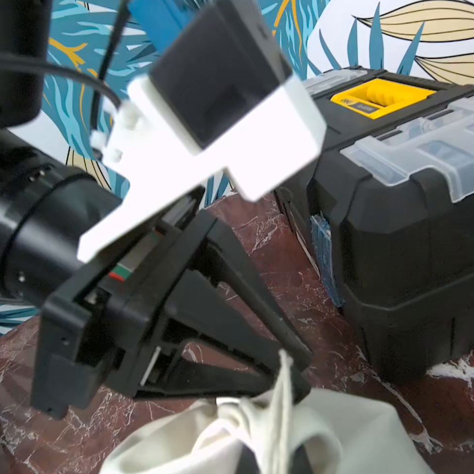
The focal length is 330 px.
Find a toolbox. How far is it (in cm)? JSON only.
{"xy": [450, 208], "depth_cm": 21.0}
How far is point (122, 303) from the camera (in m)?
0.108
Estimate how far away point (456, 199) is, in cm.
20.9
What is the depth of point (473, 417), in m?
0.268
